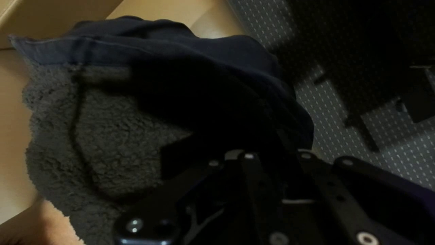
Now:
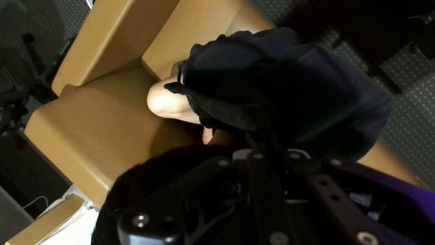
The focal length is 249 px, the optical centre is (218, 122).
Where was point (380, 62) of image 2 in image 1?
[361, 112]
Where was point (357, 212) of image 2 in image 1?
on the gripper
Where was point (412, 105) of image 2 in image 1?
[386, 167]
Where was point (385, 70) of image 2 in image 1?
[366, 122]
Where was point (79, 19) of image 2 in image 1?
out of view
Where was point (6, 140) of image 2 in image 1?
out of view
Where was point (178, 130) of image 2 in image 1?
hidden
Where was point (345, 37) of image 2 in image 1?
[329, 75]
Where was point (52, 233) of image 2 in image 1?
out of view
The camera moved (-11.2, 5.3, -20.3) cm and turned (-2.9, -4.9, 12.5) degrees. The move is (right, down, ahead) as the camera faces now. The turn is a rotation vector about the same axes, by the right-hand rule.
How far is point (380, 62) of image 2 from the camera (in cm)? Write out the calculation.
Same point in image 1: (361, 112)
Lens distortion: small
With the camera's turn undone = (361, 112) rotated by (2.9, 4.9, -12.5) degrees = (384, 63)
Shift in x = 384 - 380 = 4 px, too small to triangulate
Depth by eye ~ 119.5 cm
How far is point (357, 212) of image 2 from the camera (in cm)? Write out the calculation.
Same point in image 1: it moves with the camera, so can't triangulate
Depth by eye ~ 8.0 cm
